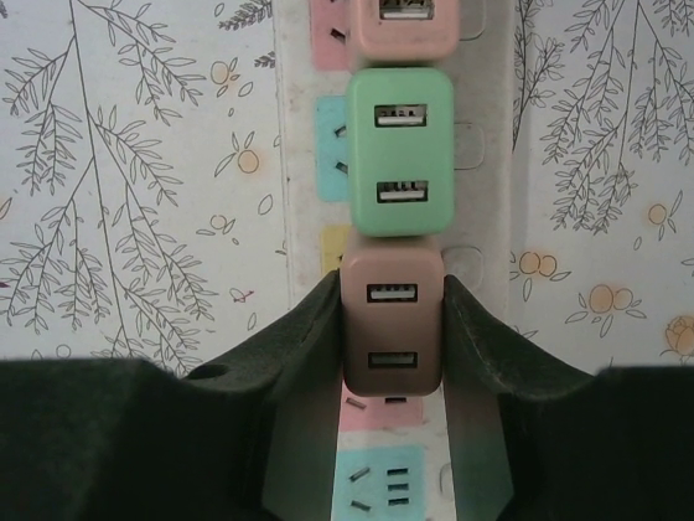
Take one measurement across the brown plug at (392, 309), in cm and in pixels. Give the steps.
Actual size ~ 4.0 cm
Endpoints: (392, 238), (392, 395)
Size in the image = 395 - 238 = 157 px
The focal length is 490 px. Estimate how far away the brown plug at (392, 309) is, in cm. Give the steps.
Distance from the camera = focal length * actual size / size in the image = 490 * 4.0 / 157 = 12.5 cm
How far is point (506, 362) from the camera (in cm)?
8.0
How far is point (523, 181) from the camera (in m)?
0.198
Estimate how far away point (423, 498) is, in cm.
18.2
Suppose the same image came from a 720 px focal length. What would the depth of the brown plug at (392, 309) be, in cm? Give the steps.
Distance from the camera = focal length * actual size / size in the image = 720 * 4.0 / 157 = 18.3 cm
